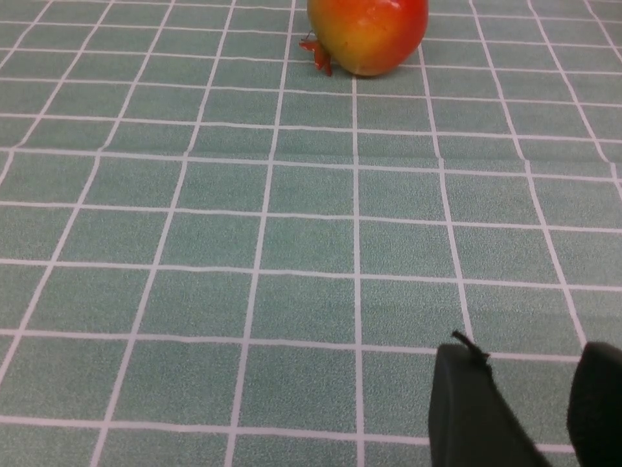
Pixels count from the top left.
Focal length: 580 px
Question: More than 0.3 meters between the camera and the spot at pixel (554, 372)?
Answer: no

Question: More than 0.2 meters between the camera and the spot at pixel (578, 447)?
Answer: no

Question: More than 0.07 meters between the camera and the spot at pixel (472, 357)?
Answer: yes

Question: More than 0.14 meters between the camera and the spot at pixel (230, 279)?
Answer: yes

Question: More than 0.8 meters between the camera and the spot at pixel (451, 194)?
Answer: no

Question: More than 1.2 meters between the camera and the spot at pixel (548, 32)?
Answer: no

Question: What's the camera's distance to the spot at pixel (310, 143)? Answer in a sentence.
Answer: I'd estimate 0.356 meters.

